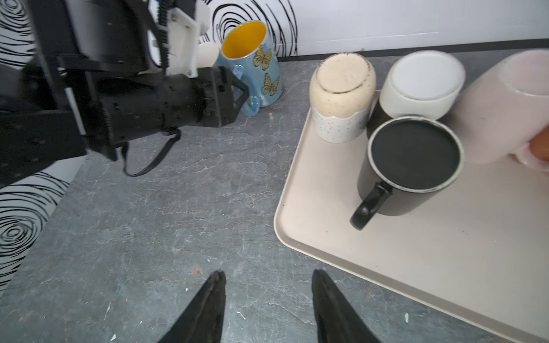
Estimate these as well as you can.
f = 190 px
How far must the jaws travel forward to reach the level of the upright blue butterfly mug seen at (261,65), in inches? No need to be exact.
The forward offset of the upright blue butterfly mug seen at (261,65) from the gripper's fingertips along the approach axis is 12 inches.
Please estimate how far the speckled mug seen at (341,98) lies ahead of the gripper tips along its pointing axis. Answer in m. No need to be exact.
Ignoring sideways offset, the speckled mug seen at (341,98) is ahead of the fingertips along the gripper's pointing direction by 0.19 meters.
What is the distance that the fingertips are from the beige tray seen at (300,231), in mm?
Measured from the fingertips, the beige tray seen at (300,231) is 200 millimeters away.
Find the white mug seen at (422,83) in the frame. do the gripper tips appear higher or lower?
In the frame, the gripper tips appear lower than the white mug seen at (422,83).
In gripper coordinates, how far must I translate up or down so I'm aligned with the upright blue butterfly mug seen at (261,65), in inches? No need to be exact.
The gripper's vertical error to the upright blue butterfly mug seen at (261,65), expressed in its own frame, is 4 inches up.
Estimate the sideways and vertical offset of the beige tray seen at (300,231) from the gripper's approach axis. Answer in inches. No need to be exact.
To line the gripper up with the beige tray seen at (300,231) in its own frame, it should move 2 inches to the right and 5 inches down.
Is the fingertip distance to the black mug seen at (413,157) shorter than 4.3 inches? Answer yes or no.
no
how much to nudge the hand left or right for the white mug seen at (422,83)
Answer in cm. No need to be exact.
Lining my fingers up with the white mug seen at (422,83) takes a sideways move of 17 centimeters to the right.
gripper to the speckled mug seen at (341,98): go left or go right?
Aligning the TCP with the speckled mug seen at (341,98) requires a shift to the right.
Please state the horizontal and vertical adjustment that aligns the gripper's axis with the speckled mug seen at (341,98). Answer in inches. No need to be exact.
The alignment correction needed for the speckled mug seen at (341,98) in the gripper frame is 4 inches to the right and 2 inches up.
